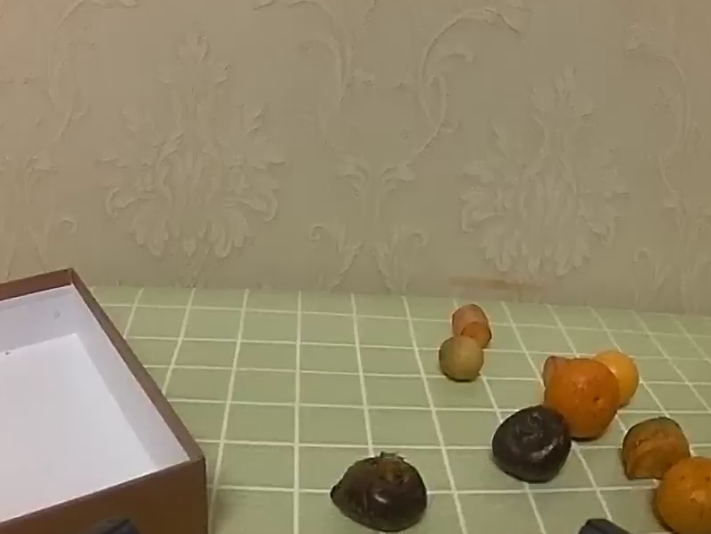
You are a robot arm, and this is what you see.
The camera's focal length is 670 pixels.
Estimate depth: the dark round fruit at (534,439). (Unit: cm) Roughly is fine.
32
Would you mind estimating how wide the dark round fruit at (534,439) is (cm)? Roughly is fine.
4
